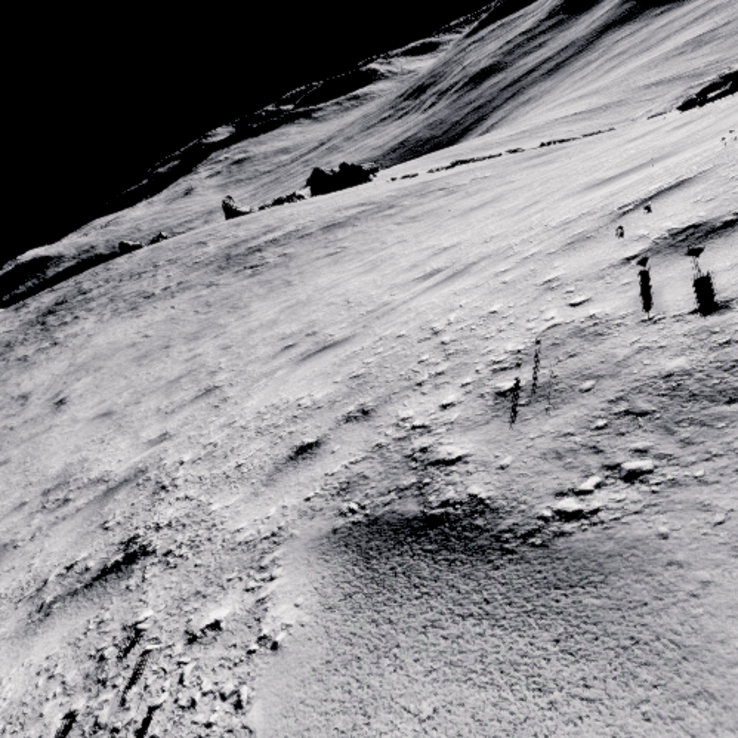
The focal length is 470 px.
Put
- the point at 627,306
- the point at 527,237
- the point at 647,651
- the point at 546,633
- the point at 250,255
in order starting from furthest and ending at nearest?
1. the point at 250,255
2. the point at 527,237
3. the point at 627,306
4. the point at 546,633
5. the point at 647,651

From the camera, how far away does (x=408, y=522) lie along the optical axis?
5.27ft

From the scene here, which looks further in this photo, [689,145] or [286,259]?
[286,259]

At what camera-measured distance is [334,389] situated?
11.3 ft

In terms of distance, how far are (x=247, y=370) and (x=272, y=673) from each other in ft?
18.8

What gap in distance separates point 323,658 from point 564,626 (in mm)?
704

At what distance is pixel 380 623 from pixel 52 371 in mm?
20297

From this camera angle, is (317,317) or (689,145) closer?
(689,145)

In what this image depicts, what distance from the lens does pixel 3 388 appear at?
20.4m

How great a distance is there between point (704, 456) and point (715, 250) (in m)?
1.27

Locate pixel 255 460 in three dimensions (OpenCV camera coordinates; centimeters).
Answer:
(-74, 61, 314)

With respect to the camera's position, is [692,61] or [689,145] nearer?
[689,145]

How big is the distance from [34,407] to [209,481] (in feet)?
43.5

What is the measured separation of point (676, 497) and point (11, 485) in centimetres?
940

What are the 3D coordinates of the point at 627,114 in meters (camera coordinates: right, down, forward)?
(21.88, -21.25, 39.94)

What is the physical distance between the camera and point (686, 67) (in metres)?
51.4

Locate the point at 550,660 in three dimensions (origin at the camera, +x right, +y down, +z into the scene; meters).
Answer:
(0.38, 0.61, 0.92)

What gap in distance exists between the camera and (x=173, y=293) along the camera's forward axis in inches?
855

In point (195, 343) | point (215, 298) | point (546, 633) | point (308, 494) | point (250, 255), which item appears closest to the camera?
point (546, 633)

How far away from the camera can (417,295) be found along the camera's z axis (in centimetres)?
529

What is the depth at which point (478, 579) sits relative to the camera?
122cm

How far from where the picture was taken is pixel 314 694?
4.00 feet

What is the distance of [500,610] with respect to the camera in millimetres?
1098
